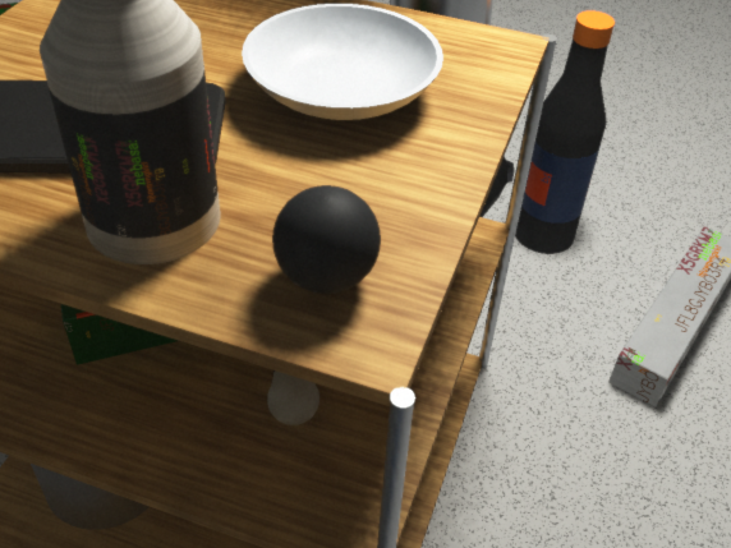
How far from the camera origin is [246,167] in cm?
39.9

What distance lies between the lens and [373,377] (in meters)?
0.313

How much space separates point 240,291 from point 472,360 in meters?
0.395

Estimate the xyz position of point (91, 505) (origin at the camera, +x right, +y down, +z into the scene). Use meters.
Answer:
(-0.182, 0.153, 0.565)

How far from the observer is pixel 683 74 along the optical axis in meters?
1.057

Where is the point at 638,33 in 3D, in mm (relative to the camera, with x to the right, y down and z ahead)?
(368, -324, 1127)

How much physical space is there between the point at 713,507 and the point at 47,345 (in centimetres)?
48.0

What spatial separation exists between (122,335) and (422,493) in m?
0.252

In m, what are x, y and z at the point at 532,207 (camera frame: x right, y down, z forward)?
(0.156, -0.062, 0.785)

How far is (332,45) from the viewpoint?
1.536ft

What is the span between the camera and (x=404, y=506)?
0.442 meters

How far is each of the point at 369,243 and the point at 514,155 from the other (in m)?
0.635

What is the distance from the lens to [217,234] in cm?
36.6

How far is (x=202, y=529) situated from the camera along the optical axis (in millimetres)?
591

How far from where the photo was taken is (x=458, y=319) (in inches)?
21.11

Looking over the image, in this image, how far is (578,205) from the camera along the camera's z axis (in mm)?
776
